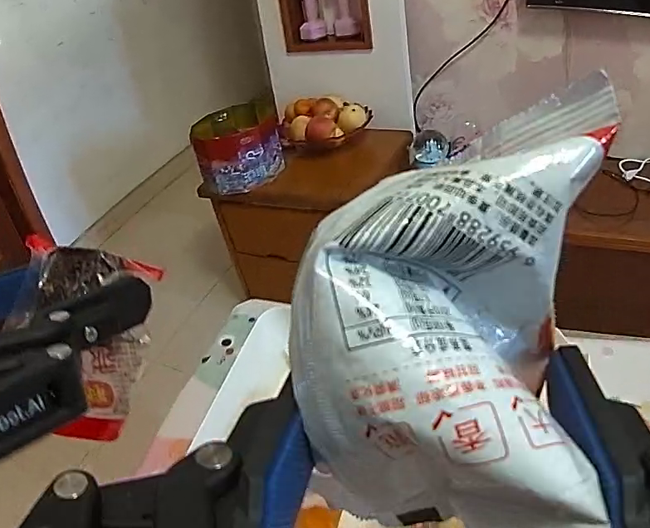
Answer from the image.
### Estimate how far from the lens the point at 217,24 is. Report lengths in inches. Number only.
103.9

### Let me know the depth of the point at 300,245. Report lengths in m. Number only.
1.328

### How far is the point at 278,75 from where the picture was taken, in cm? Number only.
150.8

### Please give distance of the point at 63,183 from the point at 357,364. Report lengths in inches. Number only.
90.1

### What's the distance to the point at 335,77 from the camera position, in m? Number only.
1.433

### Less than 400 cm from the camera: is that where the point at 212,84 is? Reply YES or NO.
YES

